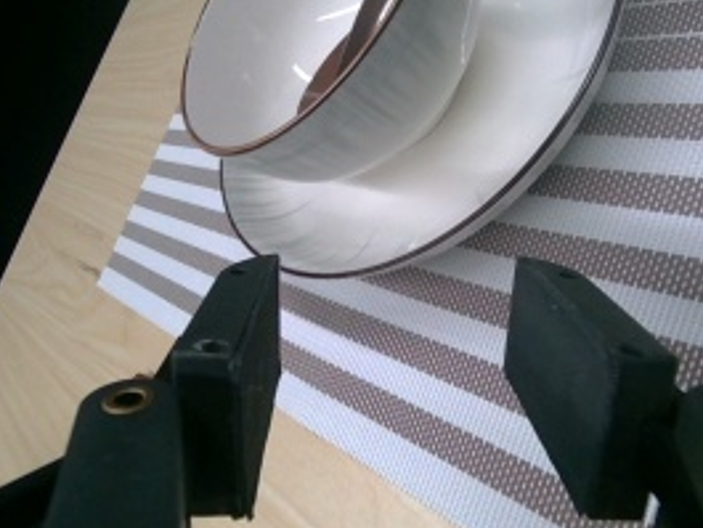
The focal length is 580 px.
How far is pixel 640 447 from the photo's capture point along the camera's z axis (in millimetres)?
73

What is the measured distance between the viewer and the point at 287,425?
9.10 inches

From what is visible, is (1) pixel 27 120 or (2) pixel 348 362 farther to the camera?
(1) pixel 27 120

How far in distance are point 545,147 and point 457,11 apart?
49 millimetres

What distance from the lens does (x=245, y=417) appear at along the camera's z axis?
7.4 cm

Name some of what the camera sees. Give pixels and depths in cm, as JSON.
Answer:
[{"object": "plate", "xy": [518, 139], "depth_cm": 19.3}]

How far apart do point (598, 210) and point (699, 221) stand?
0.090 ft

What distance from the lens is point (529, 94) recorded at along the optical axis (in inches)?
7.77

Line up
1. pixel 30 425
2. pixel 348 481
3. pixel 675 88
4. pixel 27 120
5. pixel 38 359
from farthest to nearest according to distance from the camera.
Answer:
pixel 27 120
pixel 38 359
pixel 30 425
pixel 348 481
pixel 675 88

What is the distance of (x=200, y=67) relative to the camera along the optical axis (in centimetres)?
22.3

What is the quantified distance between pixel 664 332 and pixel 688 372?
0.01 metres

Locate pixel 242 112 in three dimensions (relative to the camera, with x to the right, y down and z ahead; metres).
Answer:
(-0.043, -0.059, 0.223)

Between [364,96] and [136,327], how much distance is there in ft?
0.76

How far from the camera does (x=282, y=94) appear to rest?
23.5cm

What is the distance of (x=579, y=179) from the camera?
0.601 feet

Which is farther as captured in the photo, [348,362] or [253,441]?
[348,362]

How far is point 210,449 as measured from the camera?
7.4 centimetres

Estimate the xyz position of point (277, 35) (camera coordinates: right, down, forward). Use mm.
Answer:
(-31, -93, 234)
